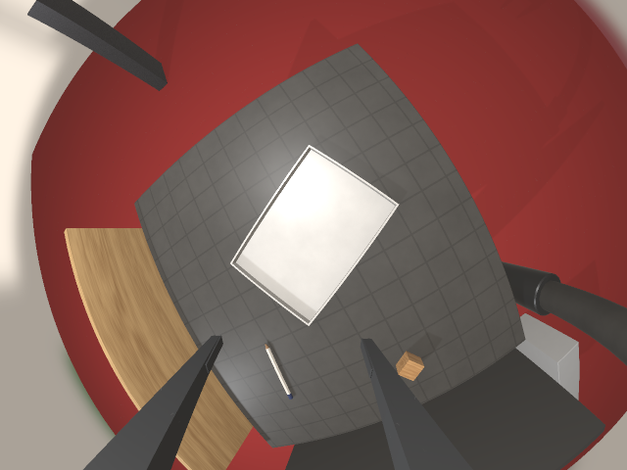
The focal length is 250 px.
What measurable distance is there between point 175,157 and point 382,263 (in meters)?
1.730

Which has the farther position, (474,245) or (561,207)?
(561,207)

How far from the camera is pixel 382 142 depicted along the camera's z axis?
1.332ft

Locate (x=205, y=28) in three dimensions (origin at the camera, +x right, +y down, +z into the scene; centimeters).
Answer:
(-98.9, -188.4, 152.9)

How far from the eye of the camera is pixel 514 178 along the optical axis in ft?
3.742

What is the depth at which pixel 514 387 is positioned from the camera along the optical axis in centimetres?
33.1

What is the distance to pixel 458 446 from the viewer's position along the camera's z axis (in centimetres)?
29.2

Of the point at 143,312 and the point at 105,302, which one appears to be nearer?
the point at 105,302

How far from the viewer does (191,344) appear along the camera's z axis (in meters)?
0.634

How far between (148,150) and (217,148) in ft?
5.601

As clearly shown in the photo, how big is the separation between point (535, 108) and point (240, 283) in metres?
2.086

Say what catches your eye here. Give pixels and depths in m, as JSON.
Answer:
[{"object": "cube", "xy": [409, 365], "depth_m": 0.368}, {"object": "tray", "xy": [313, 234], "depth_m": 0.429}, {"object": "pencil", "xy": [278, 372], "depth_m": 0.440}]

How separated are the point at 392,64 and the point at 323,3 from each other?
2.788 ft

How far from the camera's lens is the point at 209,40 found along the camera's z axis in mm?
1516

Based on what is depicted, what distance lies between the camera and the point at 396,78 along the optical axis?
4.152ft

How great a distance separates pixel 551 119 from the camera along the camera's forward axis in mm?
1043

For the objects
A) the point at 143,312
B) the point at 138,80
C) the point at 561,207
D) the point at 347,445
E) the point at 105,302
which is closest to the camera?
the point at 105,302

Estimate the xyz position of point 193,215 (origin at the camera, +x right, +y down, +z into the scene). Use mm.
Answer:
(-255, -41, 478)
